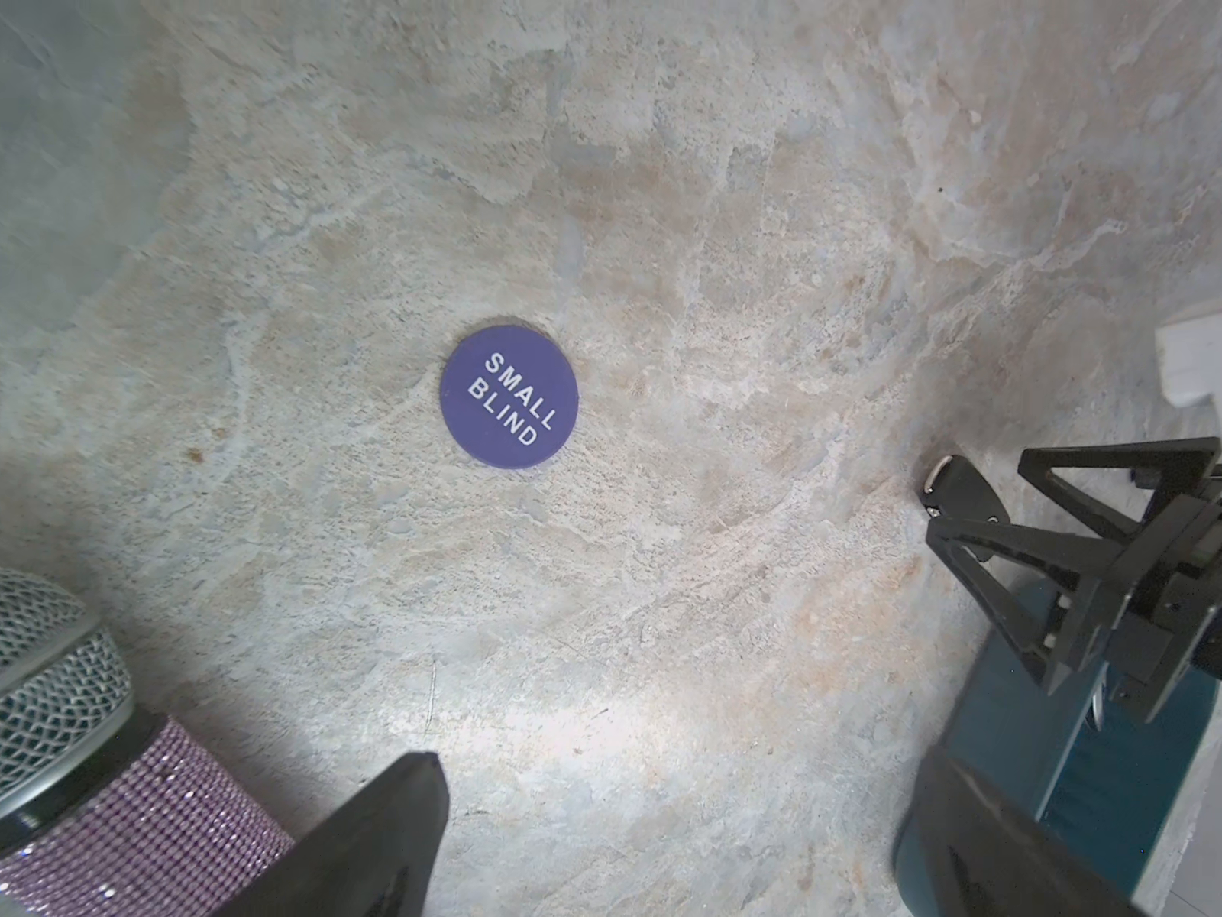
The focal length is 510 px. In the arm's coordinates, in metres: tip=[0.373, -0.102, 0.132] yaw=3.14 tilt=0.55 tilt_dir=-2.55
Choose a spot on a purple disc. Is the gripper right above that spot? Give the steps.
Purple disc: pixel (511, 393)
Where the gripper would land: (546, 568)
Gap right in the image ≈ -0.010 m
Gap up in the image ≈ 0.063 m
Image right, in the arm's axes = (cos(yaw), sin(yaw)) = (cos(3.14), sin(3.14)) = (-1.000, 0.002)
Image up, in the arm's axes = (-sin(yaw), cos(yaw)) = (-0.002, -1.000)
Move = gap right × image right + gap up × image up = -0.010 × (-1.000, 0.002) + 0.063 × (-0.002, -1.000) = (0.010, -0.063) m
Goal = tip + move = (0.373, -0.102) + (0.010, -0.063) = (0.383, -0.165) m
Distance to move = √(0.010² + (-0.063)²) = 0.064 m
Lined up (within 0.02 m)? 0.064 ≥ 0.02, so no
